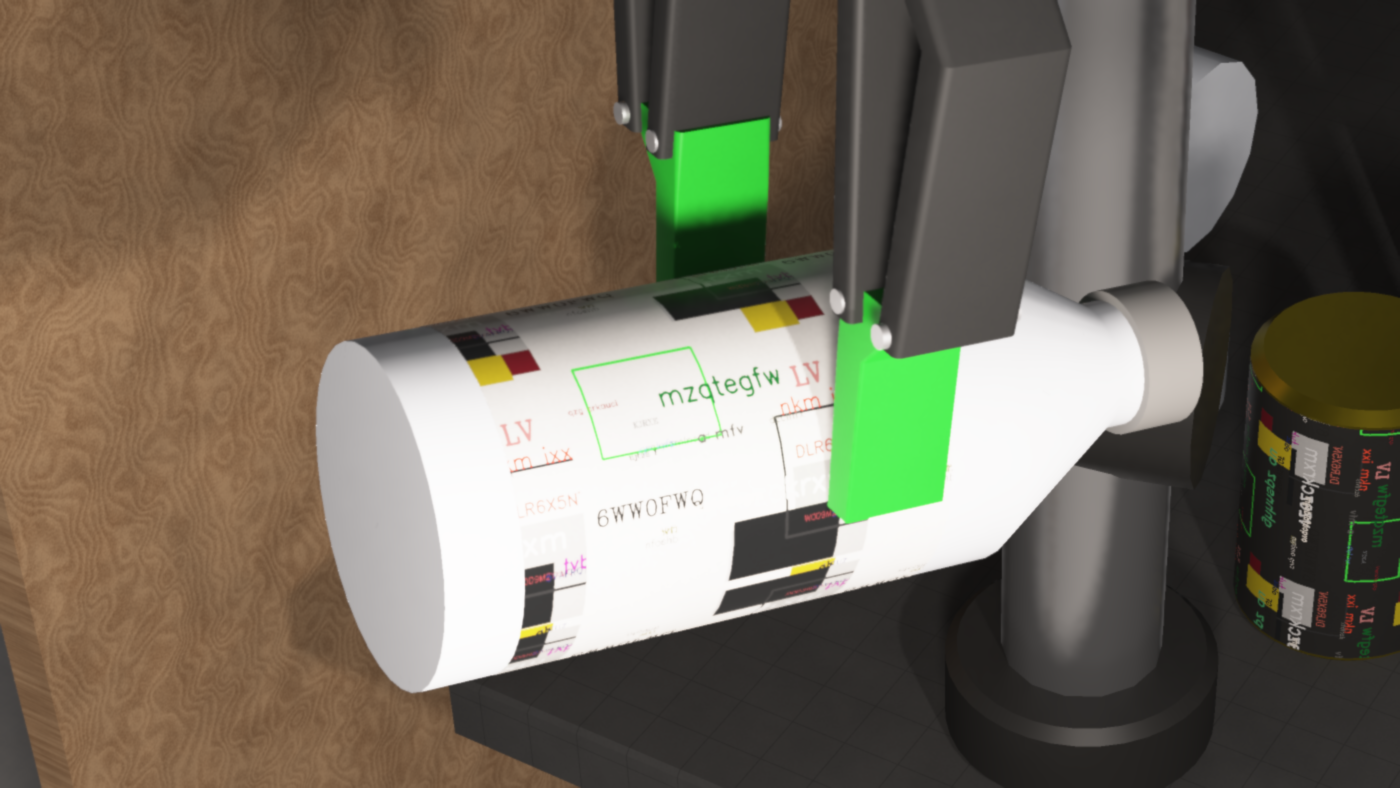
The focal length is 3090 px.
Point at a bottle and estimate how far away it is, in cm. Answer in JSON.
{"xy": [684, 459], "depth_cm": 55.9}
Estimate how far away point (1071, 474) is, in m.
0.955
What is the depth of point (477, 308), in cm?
141.3
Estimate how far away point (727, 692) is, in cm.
107.2
